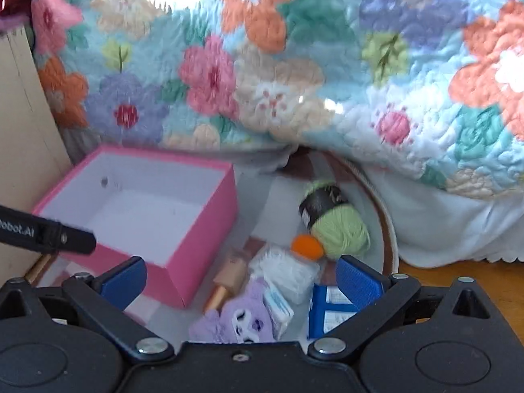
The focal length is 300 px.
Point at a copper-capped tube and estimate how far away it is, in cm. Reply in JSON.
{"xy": [226, 285], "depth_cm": 37.4}
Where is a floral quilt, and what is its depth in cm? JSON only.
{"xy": [325, 33], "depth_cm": 28.9}
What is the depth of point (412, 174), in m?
0.314
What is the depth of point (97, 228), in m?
0.504
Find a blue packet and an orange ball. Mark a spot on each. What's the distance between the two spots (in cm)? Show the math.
Blue packet: pixel (327, 311), depth ≈ 34.6 cm
Orange ball: pixel (308, 246), depth ≈ 40.3 cm
Difference in the image plane ≈ 7.7 cm
Depth difference = 40.3 - 34.6 = 5.7 cm
Straight-line distance = √(difference in the image plane² + depth difference²) = √(7.7² + 5.7²) = 9.6 cm
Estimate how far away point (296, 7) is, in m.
0.277
